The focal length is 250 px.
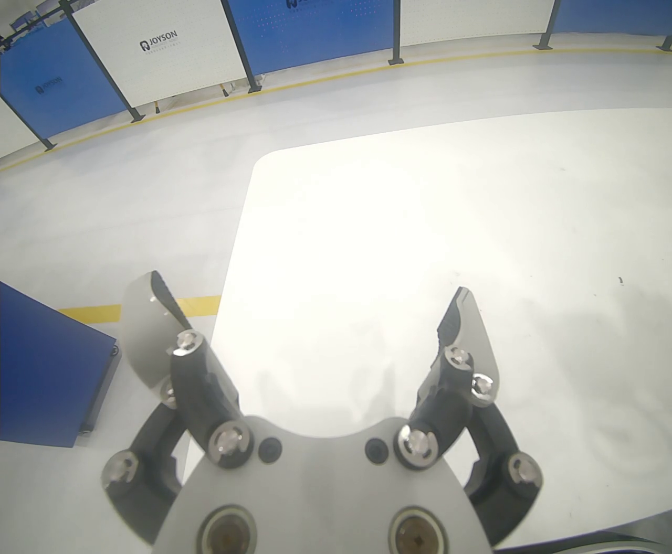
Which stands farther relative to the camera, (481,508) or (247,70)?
(247,70)

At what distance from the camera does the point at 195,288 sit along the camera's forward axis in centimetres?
126.2

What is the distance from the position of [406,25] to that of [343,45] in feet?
2.11

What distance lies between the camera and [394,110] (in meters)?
1.96

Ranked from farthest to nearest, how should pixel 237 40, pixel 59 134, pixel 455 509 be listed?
pixel 59 134 > pixel 237 40 > pixel 455 509

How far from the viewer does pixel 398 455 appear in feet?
0.20

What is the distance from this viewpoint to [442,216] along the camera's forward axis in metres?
0.35

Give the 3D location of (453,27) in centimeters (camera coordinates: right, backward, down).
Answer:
(121.2, -220.7, -238.2)

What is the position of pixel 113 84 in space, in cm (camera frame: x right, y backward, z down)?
(-253.6, -274.1, -229.0)

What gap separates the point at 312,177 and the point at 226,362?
1.117ft

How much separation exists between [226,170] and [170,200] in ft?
1.49

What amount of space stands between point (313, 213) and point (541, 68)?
309.9cm

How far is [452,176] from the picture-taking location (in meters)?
0.40

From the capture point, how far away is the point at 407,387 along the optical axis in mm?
239

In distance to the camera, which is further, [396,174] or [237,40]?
[237,40]

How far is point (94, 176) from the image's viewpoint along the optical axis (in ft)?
7.41

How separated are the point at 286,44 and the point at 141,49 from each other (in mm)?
1578

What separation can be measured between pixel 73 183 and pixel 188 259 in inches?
81.65

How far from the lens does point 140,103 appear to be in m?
2.95

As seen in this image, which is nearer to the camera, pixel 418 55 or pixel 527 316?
pixel 527 316

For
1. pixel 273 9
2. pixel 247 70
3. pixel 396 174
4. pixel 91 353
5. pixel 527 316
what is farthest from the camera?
pixel 247 70

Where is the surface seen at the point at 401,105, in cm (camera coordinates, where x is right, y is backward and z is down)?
(61.2, -200.0, -139.7)

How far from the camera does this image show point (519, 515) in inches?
2.17
